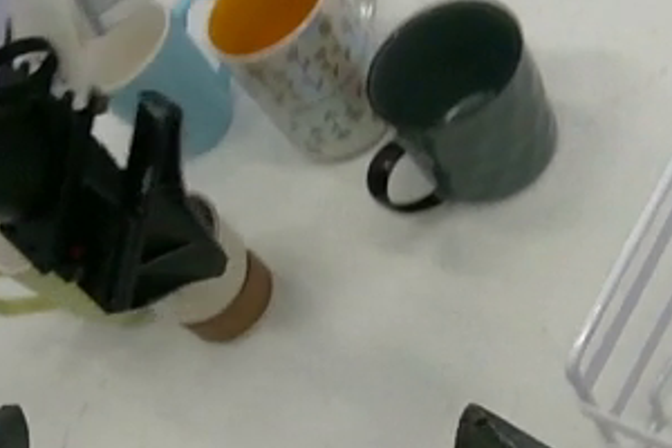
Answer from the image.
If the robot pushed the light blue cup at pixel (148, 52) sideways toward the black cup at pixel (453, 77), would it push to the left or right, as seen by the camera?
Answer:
right
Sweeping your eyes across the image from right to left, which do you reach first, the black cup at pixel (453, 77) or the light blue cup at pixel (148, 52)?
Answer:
the black cup
